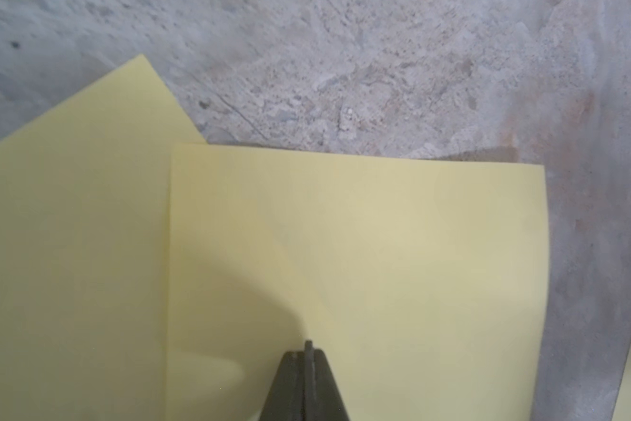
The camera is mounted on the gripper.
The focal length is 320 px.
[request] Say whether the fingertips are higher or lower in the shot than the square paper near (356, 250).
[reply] The fingertips are lower in the shot.
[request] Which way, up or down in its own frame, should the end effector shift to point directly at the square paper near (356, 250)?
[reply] Go up.
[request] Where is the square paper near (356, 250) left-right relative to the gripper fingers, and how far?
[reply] 1.6 cm to the right, roughly.
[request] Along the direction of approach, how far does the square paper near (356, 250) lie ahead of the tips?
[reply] 1.6 cm or so.
